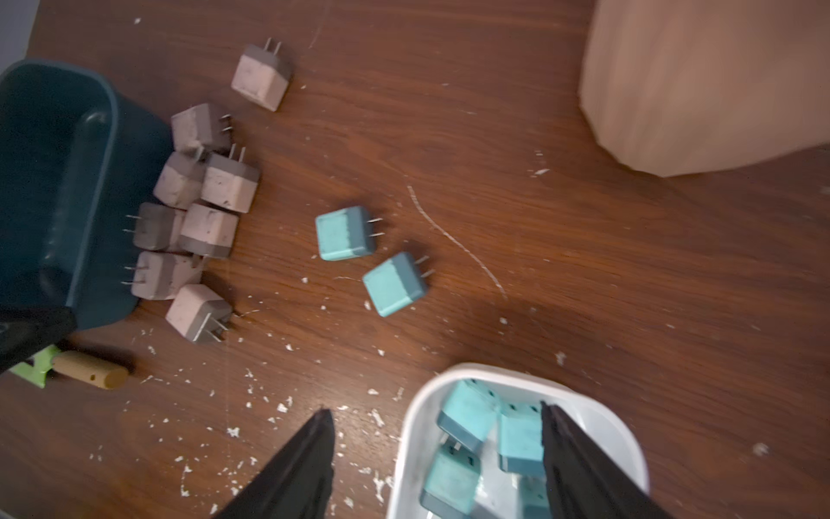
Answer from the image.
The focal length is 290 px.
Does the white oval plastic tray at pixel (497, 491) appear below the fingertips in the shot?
yes

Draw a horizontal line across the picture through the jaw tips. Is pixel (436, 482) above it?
no

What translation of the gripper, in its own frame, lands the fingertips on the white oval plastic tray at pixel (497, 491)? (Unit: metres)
0.067 metres right, 0.198 metres down, 0.085 metres forward

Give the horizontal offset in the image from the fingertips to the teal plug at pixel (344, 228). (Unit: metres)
0.070 metres left

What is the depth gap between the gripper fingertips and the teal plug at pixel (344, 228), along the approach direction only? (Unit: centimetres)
roughly 18.3 centimetres

